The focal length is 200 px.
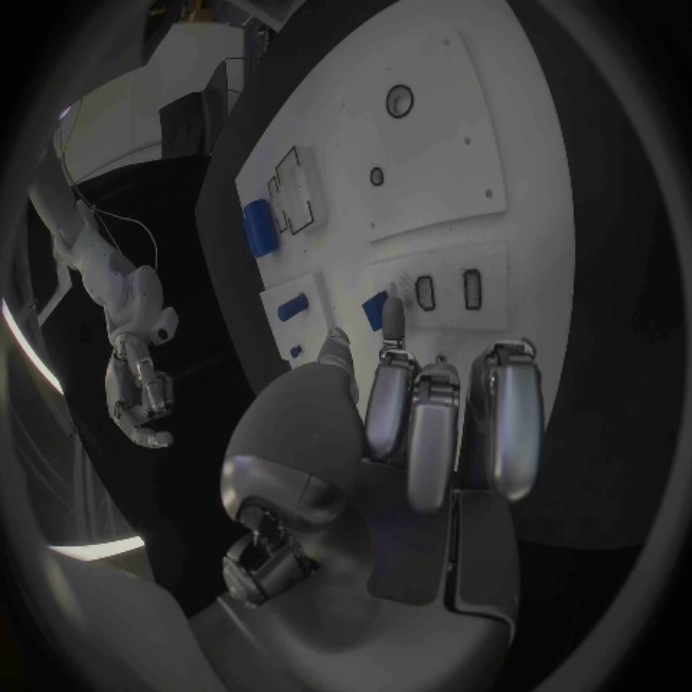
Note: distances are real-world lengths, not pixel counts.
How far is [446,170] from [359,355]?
17.7 cm

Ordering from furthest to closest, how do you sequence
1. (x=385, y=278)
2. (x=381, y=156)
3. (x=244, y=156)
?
(x=244, y=156) > (x=385, y=278) > (x=381, y=156)

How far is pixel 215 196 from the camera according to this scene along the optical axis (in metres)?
0.337

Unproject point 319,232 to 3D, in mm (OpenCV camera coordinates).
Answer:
(-32, -100, 201)

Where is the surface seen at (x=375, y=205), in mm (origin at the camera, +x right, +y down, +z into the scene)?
(21, -92, 143)

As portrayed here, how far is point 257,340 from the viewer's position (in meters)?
0.456

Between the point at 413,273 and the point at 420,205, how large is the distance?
43 mm

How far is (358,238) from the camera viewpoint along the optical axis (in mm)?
175

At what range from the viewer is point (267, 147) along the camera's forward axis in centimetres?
19.2

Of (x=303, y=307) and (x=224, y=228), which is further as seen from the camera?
(x=224, y=228)

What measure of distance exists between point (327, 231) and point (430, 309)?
0.121m

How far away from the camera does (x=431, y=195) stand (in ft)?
0.373

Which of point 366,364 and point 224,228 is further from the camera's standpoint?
point 224,228

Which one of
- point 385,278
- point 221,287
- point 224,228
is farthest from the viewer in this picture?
point 221,287

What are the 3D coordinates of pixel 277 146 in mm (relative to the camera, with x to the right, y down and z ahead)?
(-87, -196, 183)

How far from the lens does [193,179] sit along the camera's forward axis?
0.874 m

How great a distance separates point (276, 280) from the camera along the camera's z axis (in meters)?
0.288

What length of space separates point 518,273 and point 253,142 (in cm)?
34.8

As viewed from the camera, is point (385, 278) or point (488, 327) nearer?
point (488, 327)

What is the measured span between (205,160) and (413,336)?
5.291ft

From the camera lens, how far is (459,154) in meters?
0.091

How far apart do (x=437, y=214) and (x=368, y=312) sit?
0.270ft

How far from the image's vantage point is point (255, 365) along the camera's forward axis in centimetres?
53.7
